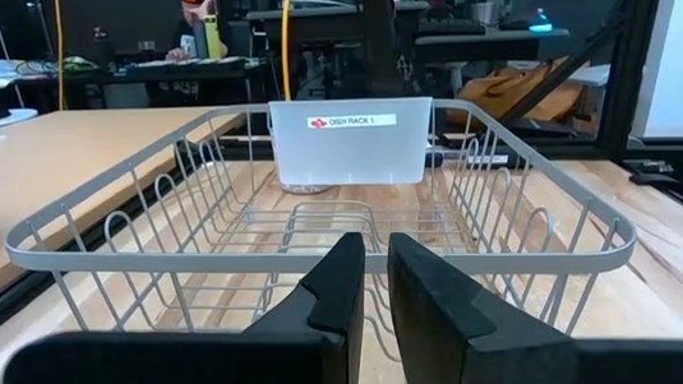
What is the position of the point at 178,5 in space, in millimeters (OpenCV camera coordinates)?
(-963, -1098, 2361)

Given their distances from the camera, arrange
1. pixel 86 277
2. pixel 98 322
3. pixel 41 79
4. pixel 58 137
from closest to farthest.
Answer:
pixel 98 322 < pixel 86 277 < pixel 58 137 < pixel 41 79

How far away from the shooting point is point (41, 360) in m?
0.04

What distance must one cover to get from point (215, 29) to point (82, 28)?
0.80 meters

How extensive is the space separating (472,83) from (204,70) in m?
1.22

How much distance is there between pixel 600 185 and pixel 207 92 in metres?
1.87

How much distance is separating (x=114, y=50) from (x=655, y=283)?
8.771 ft

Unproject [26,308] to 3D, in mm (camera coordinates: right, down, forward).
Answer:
(-307, 113, 389)

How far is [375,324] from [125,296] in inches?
9.75

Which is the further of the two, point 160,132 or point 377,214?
point 160,132

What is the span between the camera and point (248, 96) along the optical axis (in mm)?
2019

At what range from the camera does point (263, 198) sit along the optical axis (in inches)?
24.23

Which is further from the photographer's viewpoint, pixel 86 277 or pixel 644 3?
pixel 644 3

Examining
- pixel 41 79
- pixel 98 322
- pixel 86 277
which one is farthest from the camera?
pixel 41 79

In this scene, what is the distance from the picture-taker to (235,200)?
61.1cm

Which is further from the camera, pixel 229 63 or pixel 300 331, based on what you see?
pixel 229 63

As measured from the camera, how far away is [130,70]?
81.23 inches

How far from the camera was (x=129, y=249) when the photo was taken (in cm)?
48.6

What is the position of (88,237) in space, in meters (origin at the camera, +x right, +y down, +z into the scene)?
(-0.326, 0.059, 0.518)

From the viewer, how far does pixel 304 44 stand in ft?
3.46

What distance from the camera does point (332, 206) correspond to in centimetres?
58.5

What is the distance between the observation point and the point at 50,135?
1.07 m

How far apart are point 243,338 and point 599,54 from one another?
81.4 centimetres
